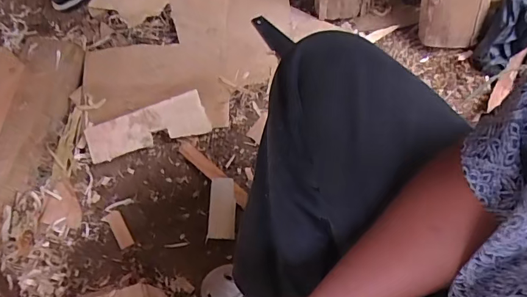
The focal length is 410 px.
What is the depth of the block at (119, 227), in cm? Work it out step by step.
Endpoints: (110, 211), (128, 247)
Real size: about 7.0 cm
Size in pixels = sqrt((128 - 110)^2 + (247 - 211)^2) = 40 px
Distance = focal length * real size / size in pixels = 410 * 7.0 / 40 = 71.8 cm
